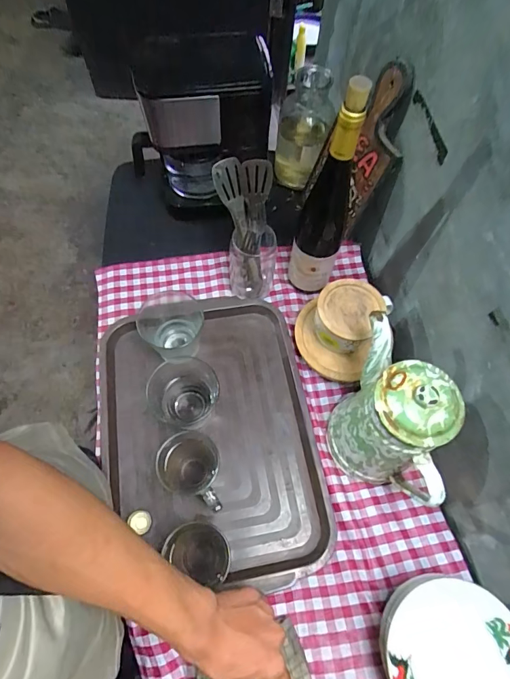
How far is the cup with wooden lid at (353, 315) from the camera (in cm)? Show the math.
Opposite edges: (369, 283), (322, 343)
True size ~ 11.8 cm
Size in pixels = sqrt((369 - 322)**2 + (343 - 283)**2) = 76 px
Focal length ~ 390 px
Distance from the camera = focal length * true size / size in pixels = 390 * 11.8 / 76 = 60.6 cm
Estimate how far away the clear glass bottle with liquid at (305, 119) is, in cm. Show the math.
Opposite edges: (327, 68), (278, 183)
True size ~ 23.9 cm
Size in pixels = sqrt((327 - 278)**2 + (183 - 68)**2) = 125 px
Distance from the camera = focal length * true size / size in pixels = 390 * 23.9 / 125 = 74.6 cm
